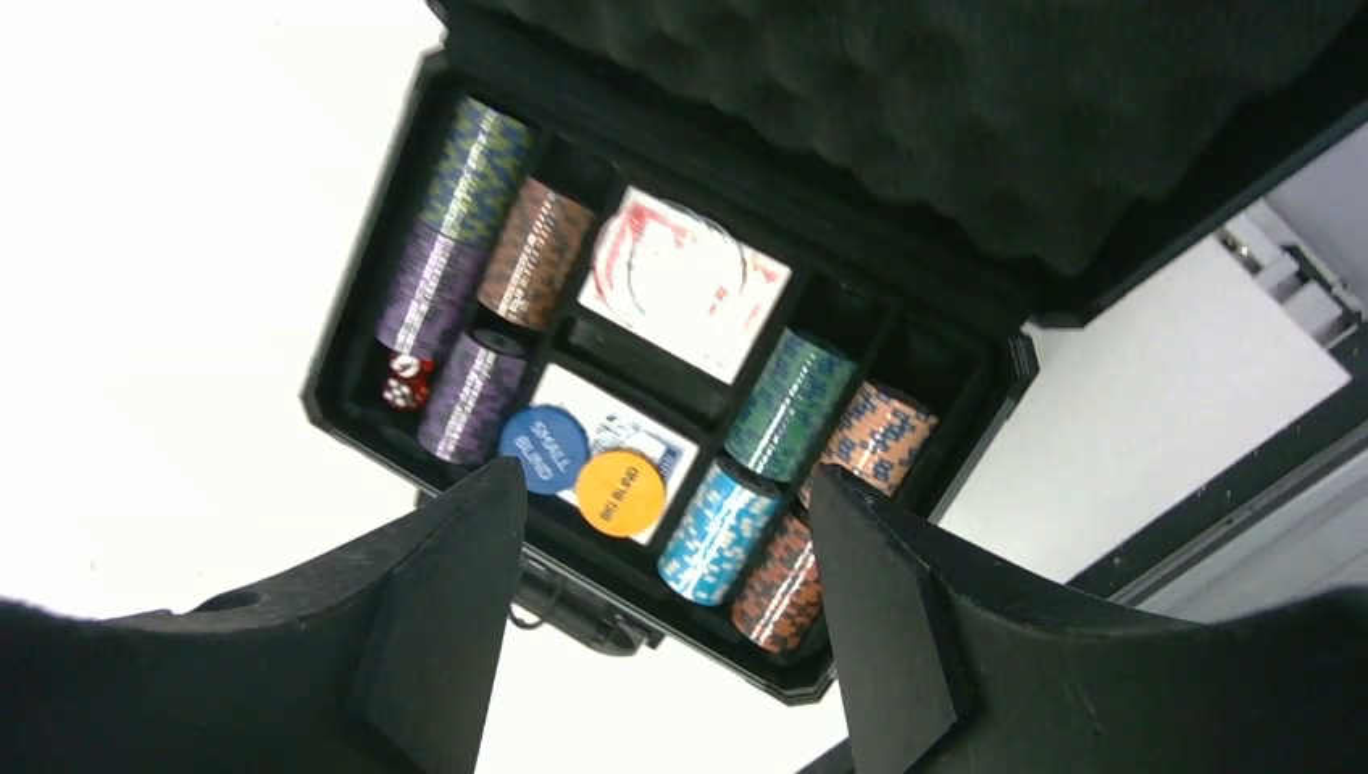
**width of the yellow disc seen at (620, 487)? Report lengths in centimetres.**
4.7

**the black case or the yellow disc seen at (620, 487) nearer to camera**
black case

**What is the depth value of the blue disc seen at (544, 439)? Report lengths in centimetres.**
37.8

